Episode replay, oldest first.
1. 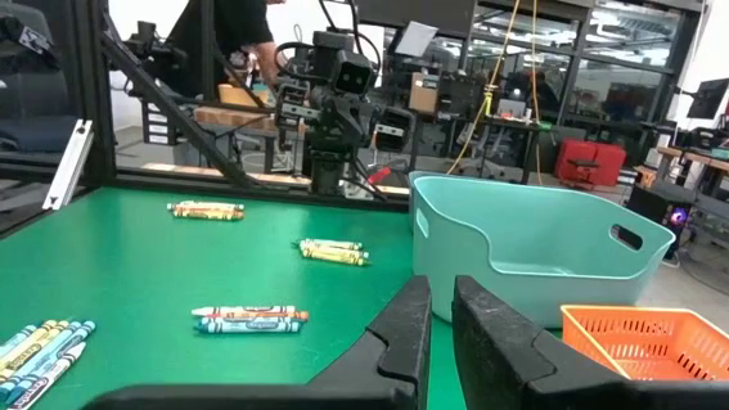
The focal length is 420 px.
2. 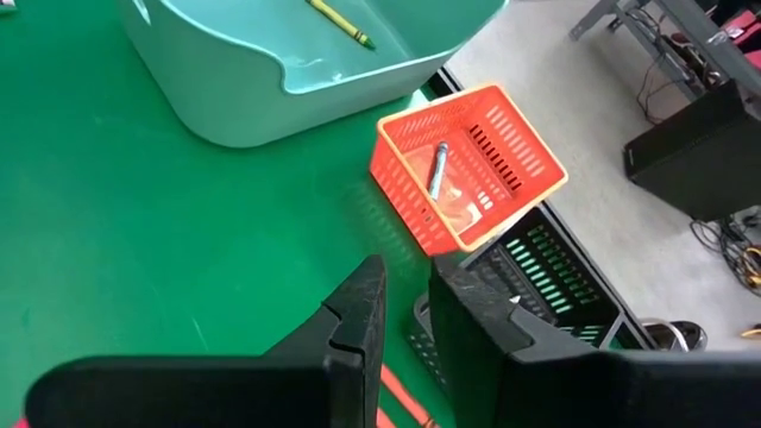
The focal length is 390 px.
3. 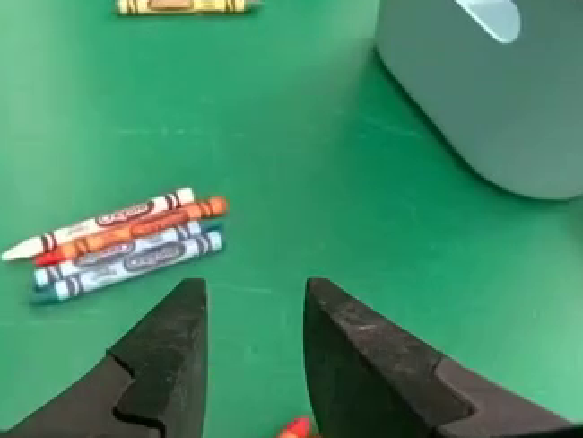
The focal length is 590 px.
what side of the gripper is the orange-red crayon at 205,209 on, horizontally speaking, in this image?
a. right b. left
b.
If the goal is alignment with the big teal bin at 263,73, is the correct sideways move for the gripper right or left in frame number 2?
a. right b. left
b.
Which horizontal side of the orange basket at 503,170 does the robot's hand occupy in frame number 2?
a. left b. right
a.
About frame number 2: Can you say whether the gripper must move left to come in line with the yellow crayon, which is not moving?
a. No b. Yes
b.
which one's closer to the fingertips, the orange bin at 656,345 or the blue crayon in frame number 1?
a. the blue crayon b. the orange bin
a.
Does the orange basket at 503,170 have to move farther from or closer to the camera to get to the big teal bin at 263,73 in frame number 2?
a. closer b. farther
a.
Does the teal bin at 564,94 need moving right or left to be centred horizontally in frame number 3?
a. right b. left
b.
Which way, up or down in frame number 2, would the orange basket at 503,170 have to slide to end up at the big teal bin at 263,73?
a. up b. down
a.
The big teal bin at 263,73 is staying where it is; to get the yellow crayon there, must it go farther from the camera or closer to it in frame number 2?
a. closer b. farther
a.
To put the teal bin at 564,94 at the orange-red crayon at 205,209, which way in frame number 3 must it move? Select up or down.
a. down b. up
a.
